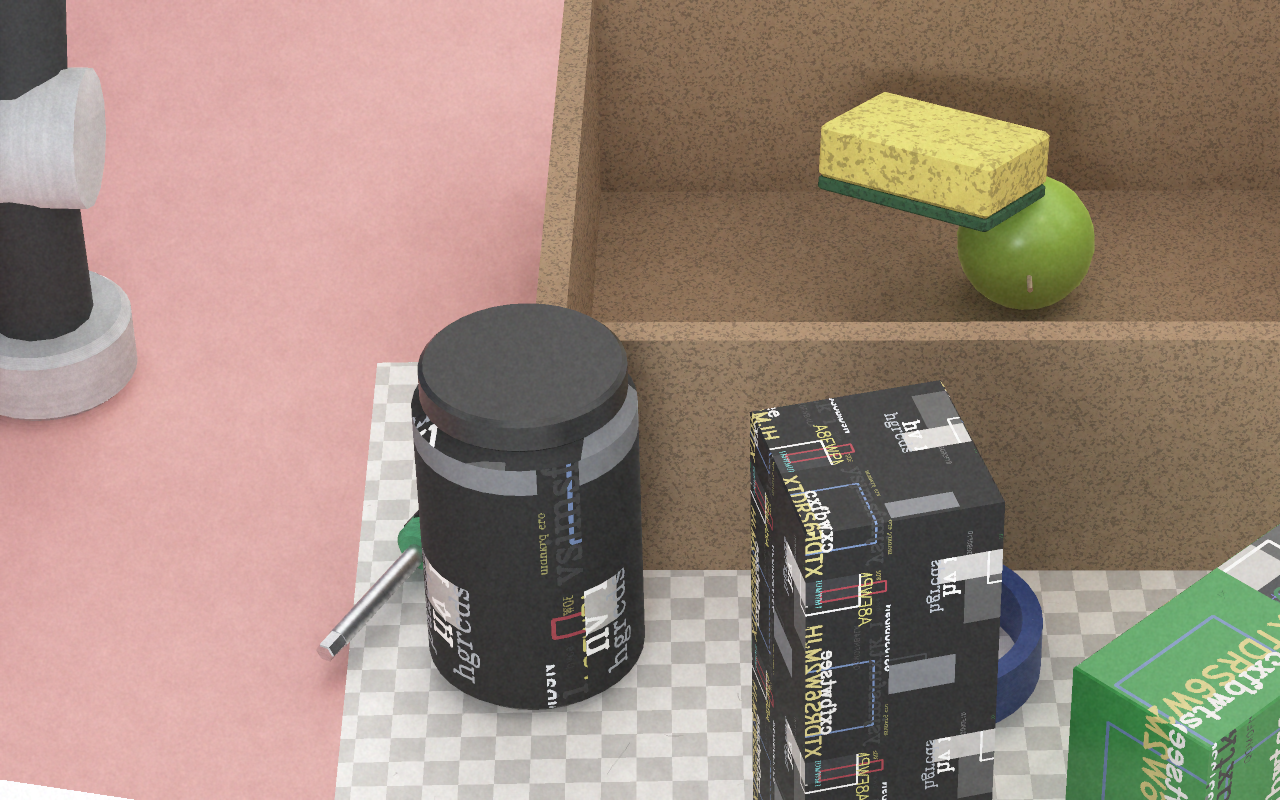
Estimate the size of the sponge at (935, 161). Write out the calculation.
True span ≈ 10.4 cm
Edges: (821, 133), (1044, 189)
Span in pixels = √((1044 - 821)² + (189 - 133)²) = 230 px
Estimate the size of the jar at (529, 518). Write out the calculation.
True span ≈ 16.4 cm
Edges: (520, 304), (537, 709)
Span in pixels = √((537 - 520)² + (709 - 304)²) = 405 px
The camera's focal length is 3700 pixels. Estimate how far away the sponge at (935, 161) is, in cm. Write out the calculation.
Depth = focal length × true span / span in pixels = 3700 × 10.4 / 230 = 167.3 cm
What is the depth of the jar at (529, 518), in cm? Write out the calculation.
Depth = focal length × true span / span in pixels = 3700 × 16.4 / 405 = 149.8 cm
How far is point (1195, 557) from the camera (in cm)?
156.0
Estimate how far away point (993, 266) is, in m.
1.682
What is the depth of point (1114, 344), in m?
1.495
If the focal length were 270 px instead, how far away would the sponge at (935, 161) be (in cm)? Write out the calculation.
Depth = focal length × true span / span in pixels = 270 × 10.4 / 230 = 12.2 cm
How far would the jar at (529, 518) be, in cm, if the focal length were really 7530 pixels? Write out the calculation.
Depth = focal length × true span / span in pixels = 7530 × 16.4 / 405 = 304.9 cm
